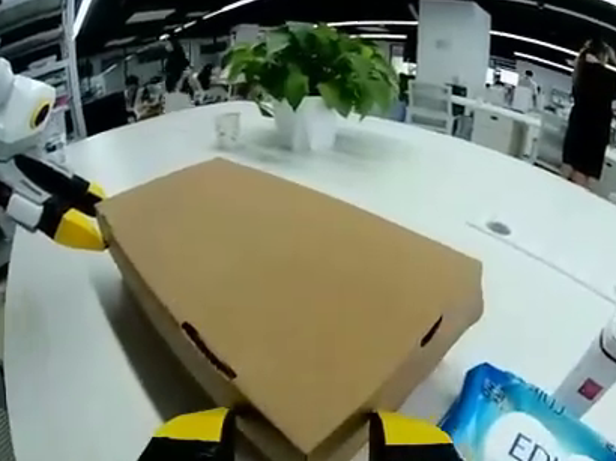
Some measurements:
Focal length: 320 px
Could you estimate how much farther the point at (495,283) is from the camera than the point at (188,228)? No need to be exact.

11cm.

what's the real distance the point at (328,188) to the point at (335,338)
No need to be exact.

41cm.

What's the straight distance from the point at (495,283) over to the point at (188,228)? No need to be exact.

31cm.

Please tell me whether the point at (134,104) or the point at (141,334) is farther from the camera.

The point at (134,104).

